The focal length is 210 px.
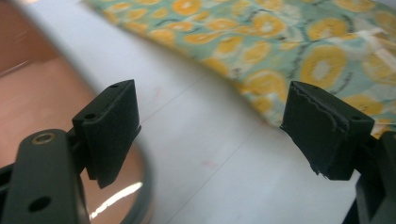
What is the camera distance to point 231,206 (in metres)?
0.180

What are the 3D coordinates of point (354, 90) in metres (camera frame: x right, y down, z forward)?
(0.156, -0.021, 0.203)

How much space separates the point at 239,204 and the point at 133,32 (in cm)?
26.3

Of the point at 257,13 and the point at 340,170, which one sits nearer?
the point at 340,170

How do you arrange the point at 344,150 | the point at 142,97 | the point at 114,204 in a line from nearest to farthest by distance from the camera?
the point at 344,150 → the point at 114,204 → the point at 142,97

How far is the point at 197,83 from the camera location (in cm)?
25.3

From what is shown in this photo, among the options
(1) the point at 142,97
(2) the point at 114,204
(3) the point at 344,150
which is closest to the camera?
(3) the point at 344,150

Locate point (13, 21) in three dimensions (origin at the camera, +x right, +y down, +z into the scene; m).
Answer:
(-0.195, -0.097, 0.216)

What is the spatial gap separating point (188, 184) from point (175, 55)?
171 mm

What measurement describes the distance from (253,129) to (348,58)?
11.3 cm

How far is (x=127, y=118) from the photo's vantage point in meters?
0.096

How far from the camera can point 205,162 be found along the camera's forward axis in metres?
0.200

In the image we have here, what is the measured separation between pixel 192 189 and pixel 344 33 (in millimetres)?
293

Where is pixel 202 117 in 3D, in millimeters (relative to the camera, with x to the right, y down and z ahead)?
(5, 6, 228)

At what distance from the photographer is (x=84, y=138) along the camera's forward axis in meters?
0.073

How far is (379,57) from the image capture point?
0.196 meters

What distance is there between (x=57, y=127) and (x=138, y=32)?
163mm

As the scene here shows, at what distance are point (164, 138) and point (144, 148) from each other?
22 millimetres

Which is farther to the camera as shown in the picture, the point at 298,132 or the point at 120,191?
the point at 120,191

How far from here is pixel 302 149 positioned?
9.5 cm

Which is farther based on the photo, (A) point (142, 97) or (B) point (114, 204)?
(A) point (142, 97)

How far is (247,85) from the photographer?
0.204 meters

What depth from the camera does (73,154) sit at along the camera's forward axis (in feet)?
0.223
